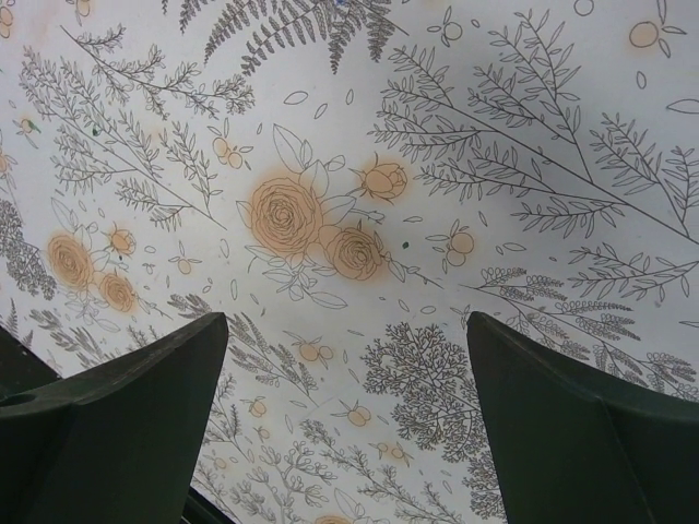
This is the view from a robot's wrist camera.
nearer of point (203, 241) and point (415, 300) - point (415, 300)
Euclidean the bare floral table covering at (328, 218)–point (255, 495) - 0.215 m
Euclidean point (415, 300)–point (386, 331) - 0.024 m
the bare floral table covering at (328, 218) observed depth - 0.211 m
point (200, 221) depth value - 0.238 m
